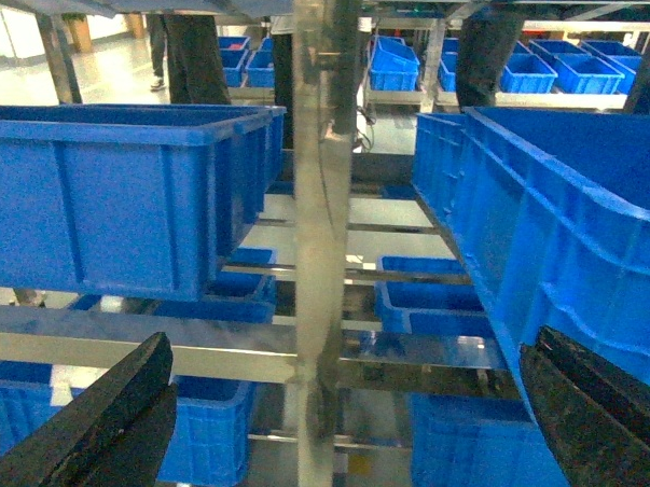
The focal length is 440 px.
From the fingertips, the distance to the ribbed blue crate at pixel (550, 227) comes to 267 millimeters.
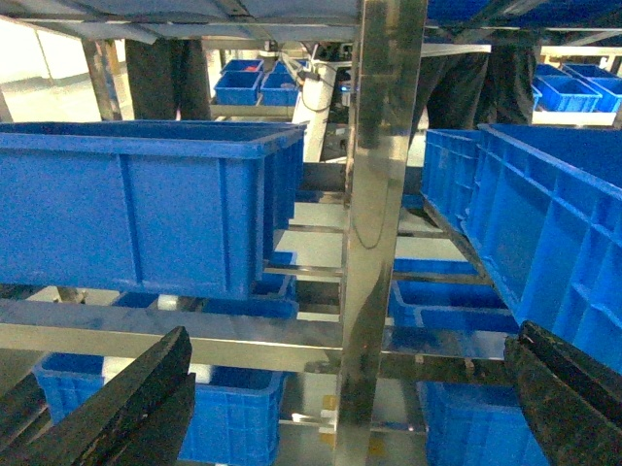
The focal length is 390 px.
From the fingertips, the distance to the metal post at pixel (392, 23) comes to 226 millimeters.
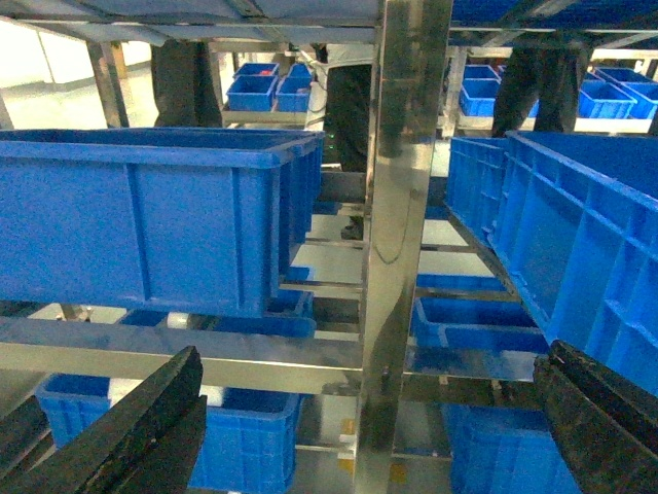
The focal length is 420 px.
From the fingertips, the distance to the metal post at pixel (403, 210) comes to 220 millimeters.
